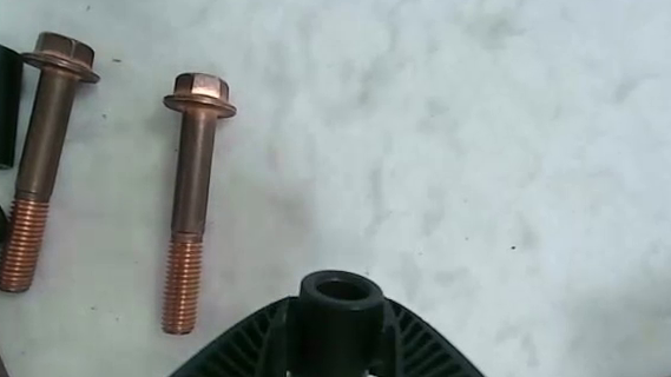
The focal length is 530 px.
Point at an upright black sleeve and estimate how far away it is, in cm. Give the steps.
Position in the image: (333, 352)
Opposite edges: (288, 347), (372, 365)
Size in pixels = √((372 - 288)² + (365 - 347)²) = 86 px
Real size ≈ 2.0 cm
Distance = focal length × real size / size in pixels = 530 × 2.0 / 86 = 12.3 cm
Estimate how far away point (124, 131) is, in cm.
15.8
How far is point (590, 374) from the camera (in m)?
0.158
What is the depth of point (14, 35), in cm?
15.9
